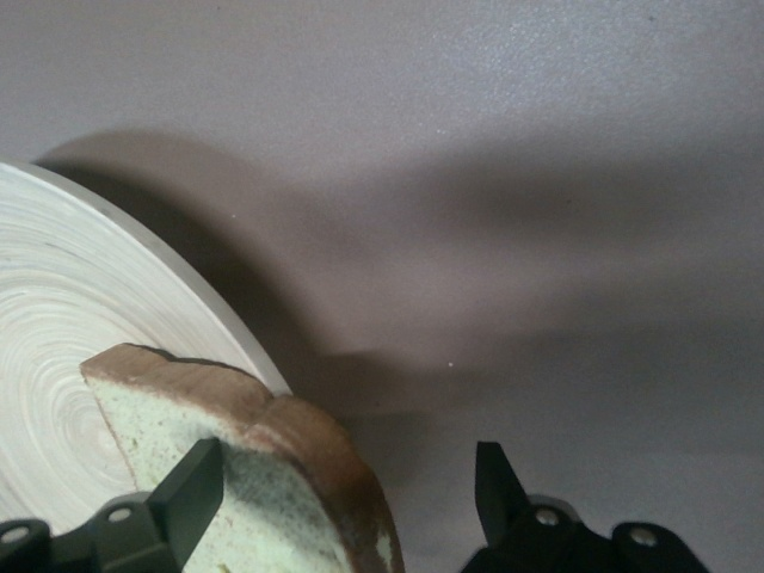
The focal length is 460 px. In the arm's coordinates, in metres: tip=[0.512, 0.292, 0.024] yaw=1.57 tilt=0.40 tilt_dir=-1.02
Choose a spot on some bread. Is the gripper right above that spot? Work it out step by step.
Bread: pixel (303, 507)
Going straight down, the gripper lands at: (354, 456)
Offset right in the picture ≈ -0.004 m
Offset up in the picture ≈ 0.003 m
Picture right, in the arm's axes = (cos(yaw), sin(yaw)) = (cos(1.57), sin(1.57)) = (0.001, 1.000)
Picture up, in the arm's axes = (-sin(yaw), cos(yaw)) = (-1.000, 0.001)
Move = offset right * picture right + offset up * picture up = -0.004 * (0.001, 1.000) + 0.003 * (-1.000, 0.001) = (-0.003, -0.004) m
Goal = tip + move = (0.512, 0.292) + (-0.003, -0.004) = (0.509, 0.288) m
Distance to move = sqrt((-0.003)^2 + (-0.004)^2) = 0.005 m
Lined up (within 0.02 m)? 0.005 < 0.02, so yes
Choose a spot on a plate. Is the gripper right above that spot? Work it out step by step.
Plate: pixel (91, 283)
Going straight down, the gripper lands at: (354, 456)
Offset right in the picture ≈ -0.117 m
Offset up in the picture ≈ 0.052 m
Picture right, in the arm's axes = (cos(yaw), sin(yaw)) = (cos(1.57), sin(1.57)) = (0.001, 1.000)
Picture up, in the arm's axes = (-sin(yaw), cos(yaw)) = (-1.000, 0.001)
Move = offset right * picture right + offset up * picture up = -0.117 * (0.001, 1.000) + 0.052 * (-1.000, 0.001) = (-0.052, -0.117) m
Goal = tip + move = (0.512, 0.292) + (-0.052, -0.117) = (0.460, 0.175) m
Distance to move = sqrt((-0.052)^2 + (-0.117)^2) = 0.128 m
Lined up (within 0.02 m)? 0.128 >= 0.02, so no
